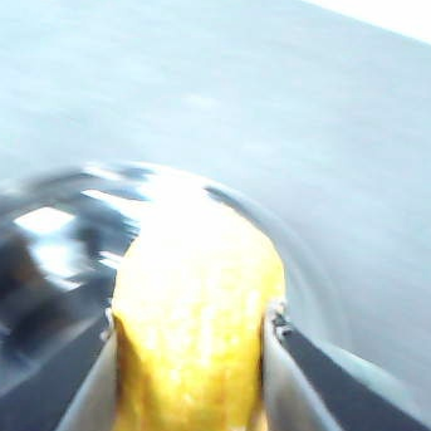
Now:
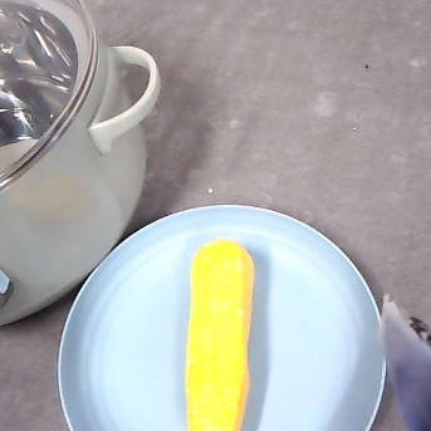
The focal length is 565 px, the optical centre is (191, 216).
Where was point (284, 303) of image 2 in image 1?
out of view
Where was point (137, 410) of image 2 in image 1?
out of view
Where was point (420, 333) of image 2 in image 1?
on the gripper
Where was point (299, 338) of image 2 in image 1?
out of view
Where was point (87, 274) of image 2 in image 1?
out of view
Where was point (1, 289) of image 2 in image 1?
out of view
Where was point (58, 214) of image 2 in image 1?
out of view
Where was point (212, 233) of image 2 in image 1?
out of view
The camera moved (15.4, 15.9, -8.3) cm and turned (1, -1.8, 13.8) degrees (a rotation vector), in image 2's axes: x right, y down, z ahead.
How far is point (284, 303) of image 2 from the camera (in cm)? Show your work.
Match in image 1: out of view, so can't triangulate
Estimated depth ≈ 37.6 cm
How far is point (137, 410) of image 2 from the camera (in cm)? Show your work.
Match in image 1: out of view, so can't triangulate
Estimated depth ≈ 35.3 cm
